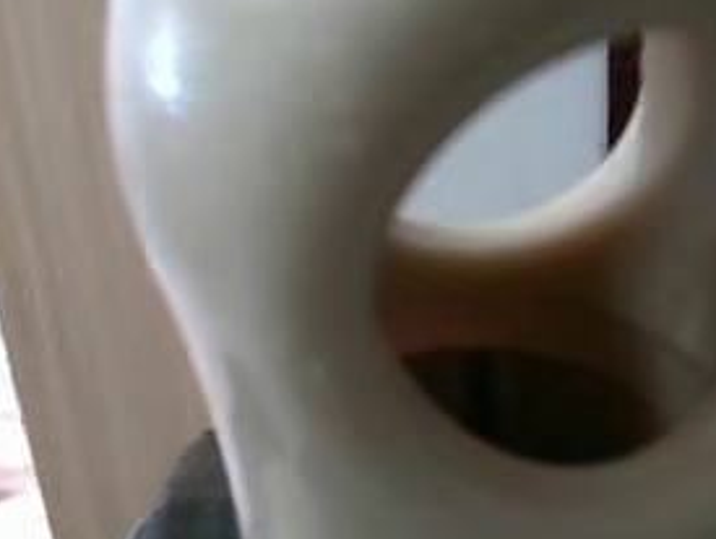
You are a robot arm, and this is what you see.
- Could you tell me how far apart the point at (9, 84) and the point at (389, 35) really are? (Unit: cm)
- 103.1 centimeters
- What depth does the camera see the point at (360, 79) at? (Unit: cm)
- 5.3 centimeters
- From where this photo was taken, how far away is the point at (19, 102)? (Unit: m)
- 1.020 meters
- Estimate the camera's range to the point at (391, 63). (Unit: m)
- 0.053 meters
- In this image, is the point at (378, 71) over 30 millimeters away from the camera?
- yep
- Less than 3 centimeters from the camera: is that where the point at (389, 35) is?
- nope
